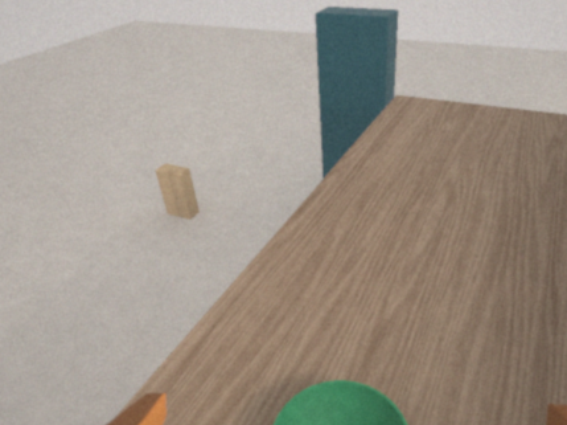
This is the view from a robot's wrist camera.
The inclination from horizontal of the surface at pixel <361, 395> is 64 degrees.
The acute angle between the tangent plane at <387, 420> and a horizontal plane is 59 degrees.
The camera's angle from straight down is 57 degrees.
